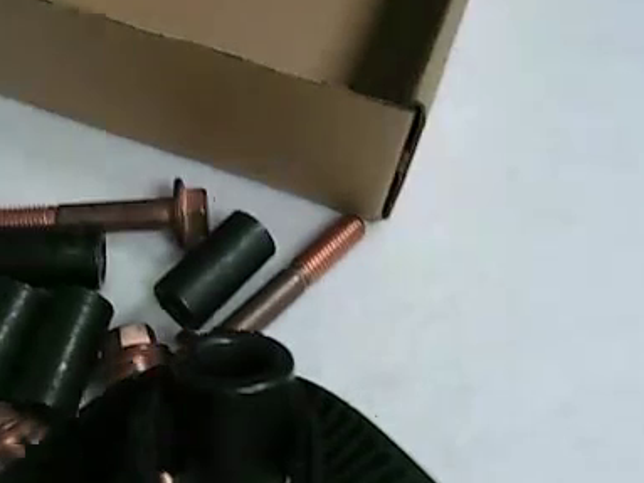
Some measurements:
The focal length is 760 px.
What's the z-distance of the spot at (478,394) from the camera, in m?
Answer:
The spot at (478,394) sits about 0.216m away.
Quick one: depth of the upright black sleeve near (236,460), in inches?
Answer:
Roughly 4.8in from the viewpoint.
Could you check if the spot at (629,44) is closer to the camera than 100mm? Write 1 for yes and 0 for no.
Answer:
0
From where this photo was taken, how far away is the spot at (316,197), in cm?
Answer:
Roughly 24.0cm.
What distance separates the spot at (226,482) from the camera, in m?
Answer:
Roughly 0.124m.
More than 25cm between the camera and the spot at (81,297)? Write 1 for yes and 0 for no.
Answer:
0
